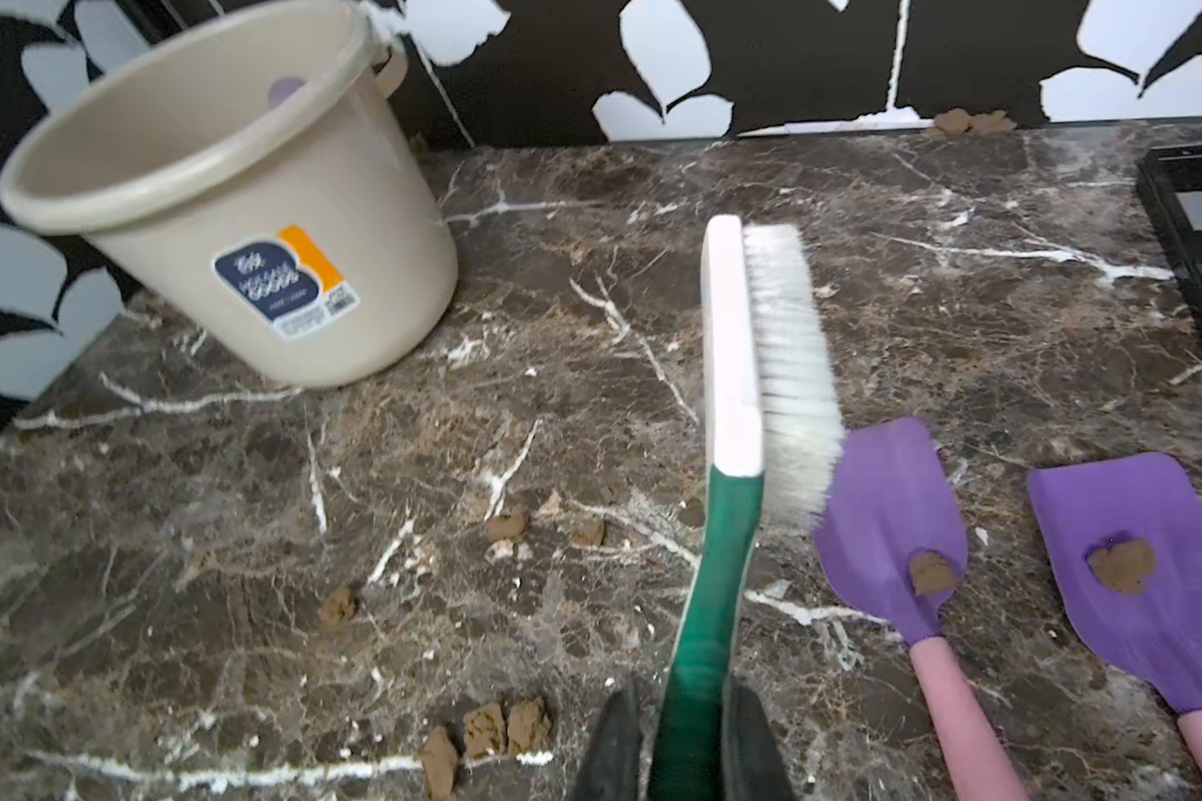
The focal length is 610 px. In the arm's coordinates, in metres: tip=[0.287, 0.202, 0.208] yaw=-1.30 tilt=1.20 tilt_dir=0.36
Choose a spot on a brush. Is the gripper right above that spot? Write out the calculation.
Brush: at (732, 336)
Spot straight below the gripper: (678, 713)
Offset right in the picture: about 0.013 m
Offset up in the picture: about 0.072 m
Picture right, in the arm's axes = (cos(yaw), sin(yaw)) = (cos(-1.30), sin(-1.30)) = (0.267, -0.964)
Picture up, in the arm's axes = (-sin(yaw), cos(yaw)) = (0.964, 0.267)
Move = offset right * picture right + offset up * picture up = 0.013 * (0.267, -0.964) + 0.072 * (0.964, 0.267) = (0.073, 0.007) m
New position = tip + move = (0.287, 0.202) + (0.073, 0.007) = (0.360, 0.209) m
Length of the move = sqrt(0.073^2 + 0.007^2) = 0.073 m
Lined up (within 0.02 m)? 0.073 >= 0.02, so no
